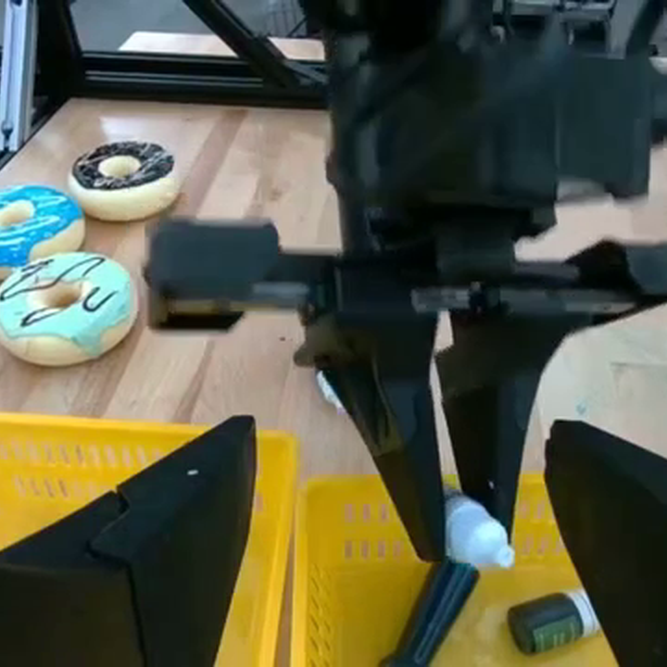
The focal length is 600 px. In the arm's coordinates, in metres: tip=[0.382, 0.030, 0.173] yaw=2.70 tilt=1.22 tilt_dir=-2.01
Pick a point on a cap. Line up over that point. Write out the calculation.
Cap: pixel (480, 538)
Going straight down, the gripper lands: below the image
Error right in the image ≈ 0.029 m
Error up in the image ≈ 0.021 m
Image right, in the arm's axes = (cos(yaw), sin(yaw)) = (cos(2.70), sin(2.70)) = (-0.904, 0.427)
Image up, in the arm's axes = (-sin(yaw), cos(yaw)) = (-0.427, -0.904)
Move = error right × image right + error up × image up = 0.029 × (-0.904, 0.427) + 0.021 × (-0.427, -0.904) = (-0.035, -0.007) m
Goal = tip + move = (0.382, 0.030) + (-0.035, -0.007) = (0.347, 0.023) m
Length of the move = √((-0.035)² + (-0.007)²) = 0.036 m
Lined up before moving (within 0.02 m)? 0.036 ≥ 0.02, so no
